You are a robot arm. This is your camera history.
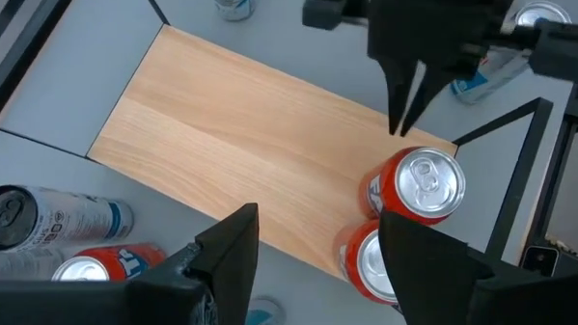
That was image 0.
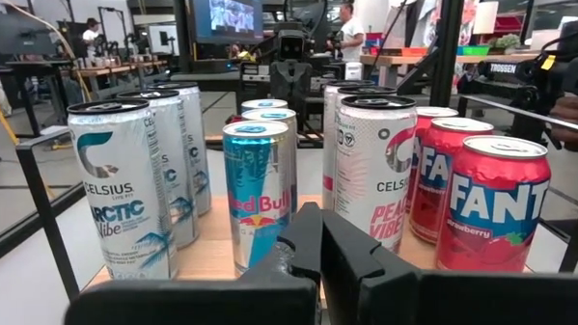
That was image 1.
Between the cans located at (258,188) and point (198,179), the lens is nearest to the cans located at (258,188).
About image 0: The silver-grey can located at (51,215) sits 10.5 inches from the camera.
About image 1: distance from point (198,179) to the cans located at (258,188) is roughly 6.4 inches
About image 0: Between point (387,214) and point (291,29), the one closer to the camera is point (387,214).
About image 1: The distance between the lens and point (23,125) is 143.0 inches.
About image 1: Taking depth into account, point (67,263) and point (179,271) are 3.7 inches apart.
